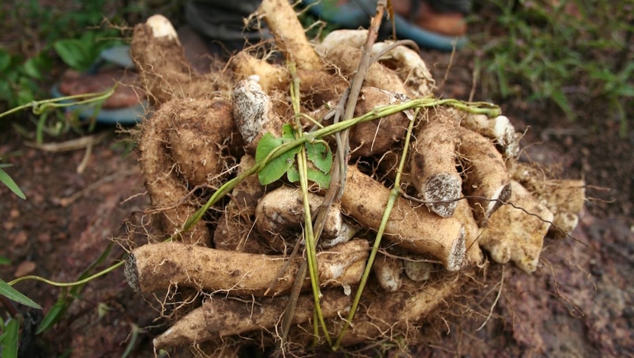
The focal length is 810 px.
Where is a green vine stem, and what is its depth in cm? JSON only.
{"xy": [306, 209], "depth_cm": 68.2}
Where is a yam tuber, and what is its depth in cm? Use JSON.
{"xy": [237, 268], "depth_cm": 71.2}
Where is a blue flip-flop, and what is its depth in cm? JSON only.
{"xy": [114, 112], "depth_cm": 116.5}
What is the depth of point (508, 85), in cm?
124.2
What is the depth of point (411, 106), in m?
0.732
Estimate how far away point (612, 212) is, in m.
1.060
